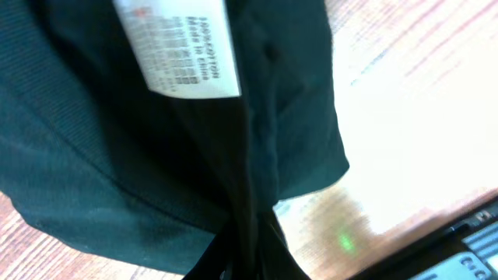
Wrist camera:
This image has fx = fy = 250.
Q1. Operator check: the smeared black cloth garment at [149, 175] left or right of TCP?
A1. Looks like left.

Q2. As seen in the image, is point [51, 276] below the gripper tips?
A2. Yes.

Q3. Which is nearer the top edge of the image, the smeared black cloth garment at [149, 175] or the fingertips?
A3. The smeared black cloth garment at [149, 175] is nearer the top of the image than the fingertips.

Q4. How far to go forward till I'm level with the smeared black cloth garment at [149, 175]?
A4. 2.0 in ahead.

